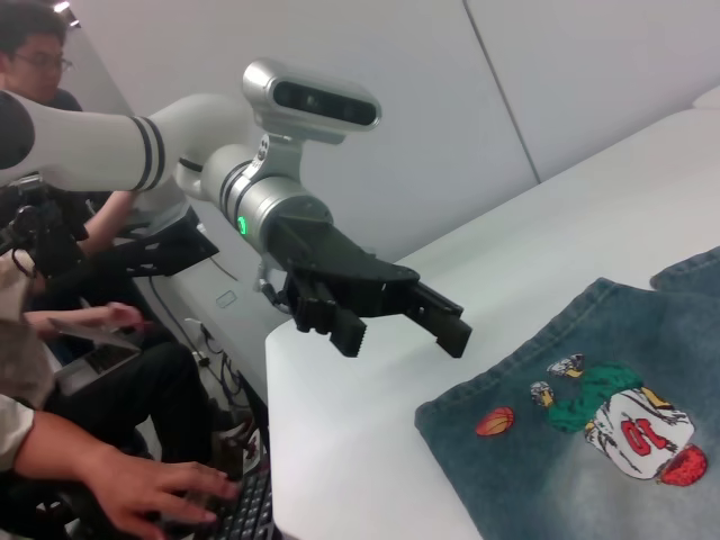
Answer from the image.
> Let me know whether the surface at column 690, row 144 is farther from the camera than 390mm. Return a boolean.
true
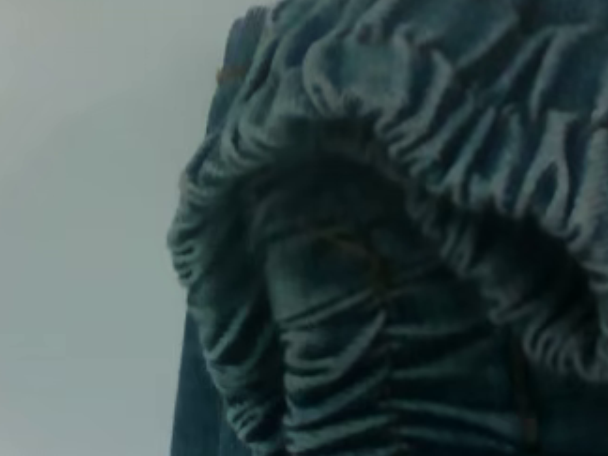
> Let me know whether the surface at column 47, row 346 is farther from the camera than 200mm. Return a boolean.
true
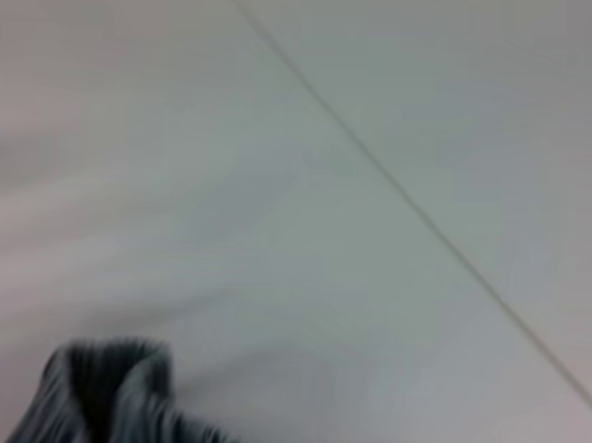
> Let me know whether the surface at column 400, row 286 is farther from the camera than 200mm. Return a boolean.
true
